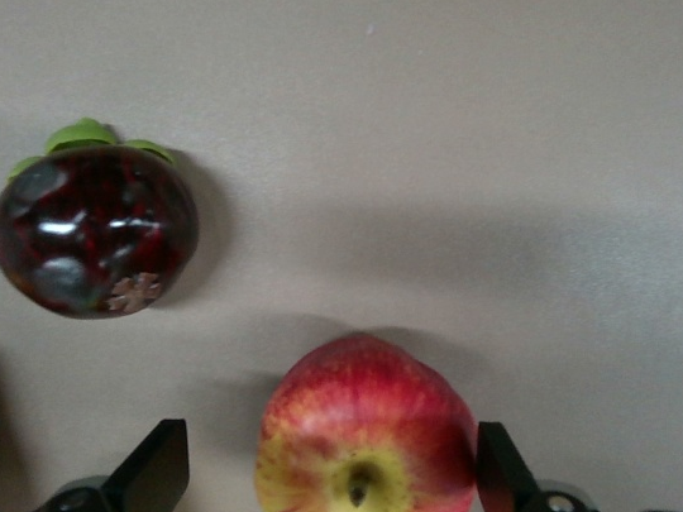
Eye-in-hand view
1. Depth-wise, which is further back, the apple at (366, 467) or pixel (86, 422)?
Pixel (86, 422)
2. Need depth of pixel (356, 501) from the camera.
Approximately 139 millimetres
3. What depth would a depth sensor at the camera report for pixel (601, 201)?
Approximately 193 millimetres
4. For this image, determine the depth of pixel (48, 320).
Approximately 201 millimetres
